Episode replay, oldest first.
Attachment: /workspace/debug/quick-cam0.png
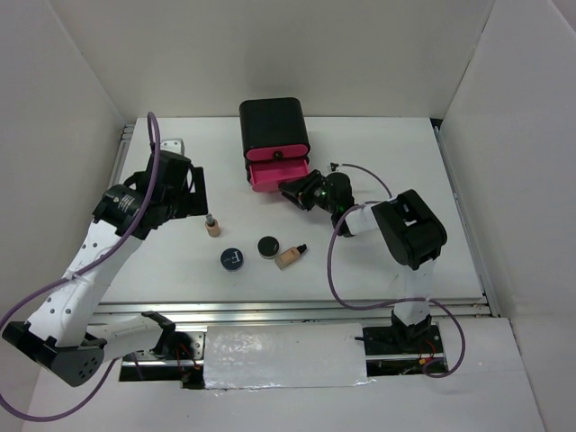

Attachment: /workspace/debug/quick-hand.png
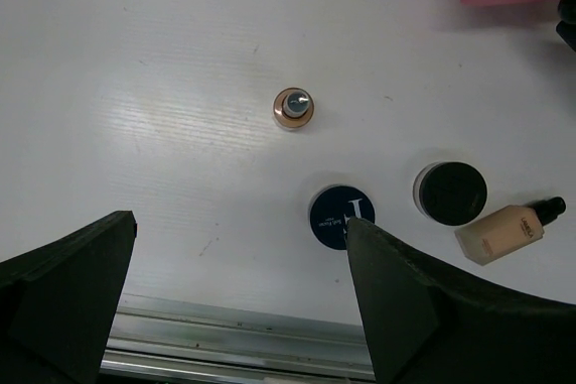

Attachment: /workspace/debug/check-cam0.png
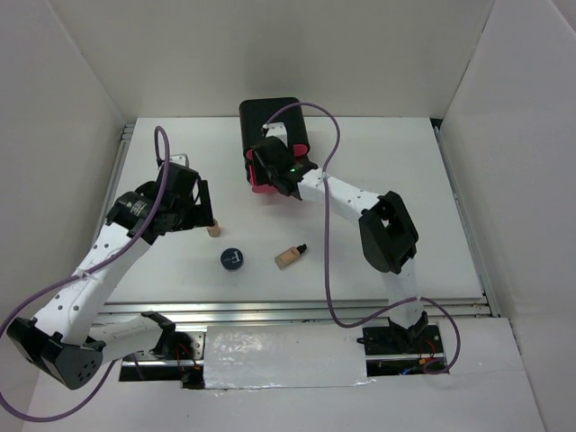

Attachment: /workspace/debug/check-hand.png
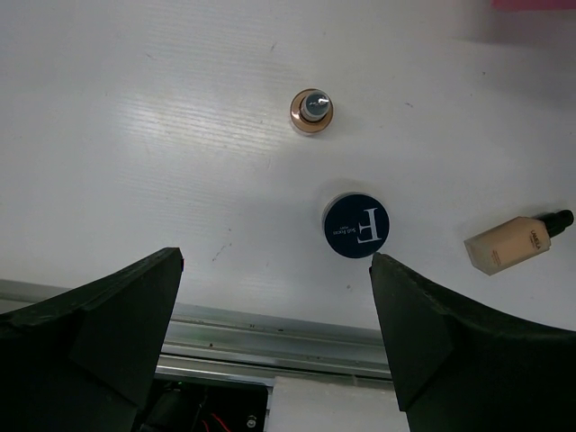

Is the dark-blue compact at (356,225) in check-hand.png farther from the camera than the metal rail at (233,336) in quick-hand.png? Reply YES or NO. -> NO.
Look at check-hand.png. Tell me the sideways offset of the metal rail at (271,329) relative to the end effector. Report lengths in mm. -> Left by 13 millimetres.
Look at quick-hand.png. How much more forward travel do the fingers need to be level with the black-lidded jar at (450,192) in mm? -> 148 millimetres.
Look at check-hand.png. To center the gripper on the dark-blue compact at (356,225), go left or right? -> Right.
